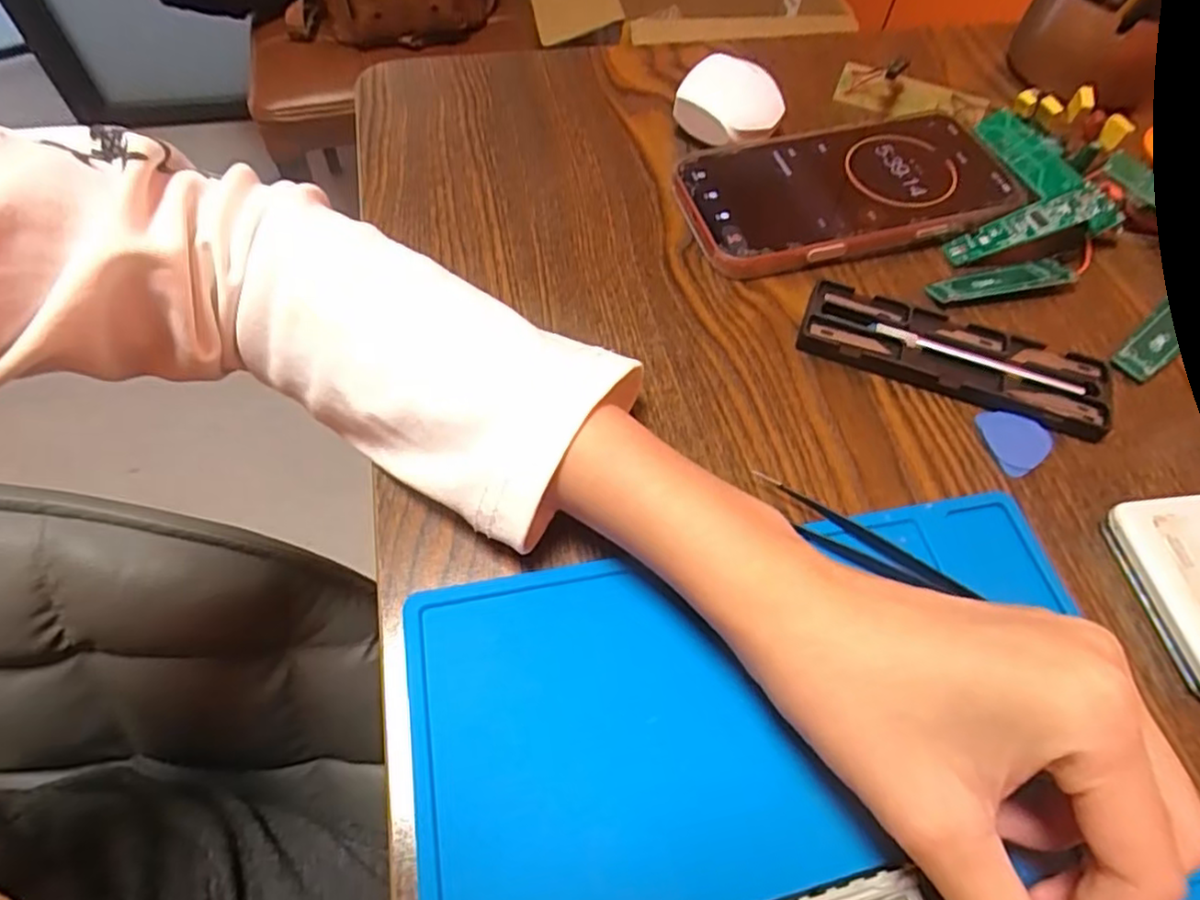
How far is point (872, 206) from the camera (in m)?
0.334
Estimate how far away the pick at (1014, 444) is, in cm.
27.7
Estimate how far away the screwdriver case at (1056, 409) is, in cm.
29.3
